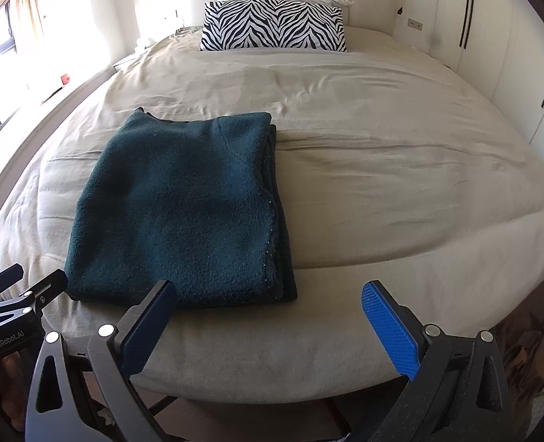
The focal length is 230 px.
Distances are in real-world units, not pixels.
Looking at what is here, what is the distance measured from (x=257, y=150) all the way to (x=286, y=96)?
22.5 cm

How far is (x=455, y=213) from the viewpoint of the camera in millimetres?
215

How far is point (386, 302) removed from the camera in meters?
0.083

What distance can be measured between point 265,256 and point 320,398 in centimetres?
11.8

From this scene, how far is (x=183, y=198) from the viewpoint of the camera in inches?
7.31

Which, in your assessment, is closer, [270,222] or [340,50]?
[270,222]

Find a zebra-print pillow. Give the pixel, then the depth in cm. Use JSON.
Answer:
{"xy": [273, 27], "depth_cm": 59.1}

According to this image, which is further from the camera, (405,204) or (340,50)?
(340,50)

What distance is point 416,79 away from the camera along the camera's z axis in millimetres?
466

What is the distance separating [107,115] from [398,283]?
58.3cm

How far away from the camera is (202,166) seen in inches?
8.18

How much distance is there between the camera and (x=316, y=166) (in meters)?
0.259

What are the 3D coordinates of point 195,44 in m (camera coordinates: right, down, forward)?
(-0.347, -0.807, 0.744)

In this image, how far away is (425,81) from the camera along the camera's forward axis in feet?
1.550

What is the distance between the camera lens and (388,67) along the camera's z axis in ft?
1.656

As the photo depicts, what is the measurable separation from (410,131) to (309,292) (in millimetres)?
328

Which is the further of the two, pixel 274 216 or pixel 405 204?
pixel 405 204

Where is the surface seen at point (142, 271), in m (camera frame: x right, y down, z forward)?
(-0.100, 0.039, 0.150)
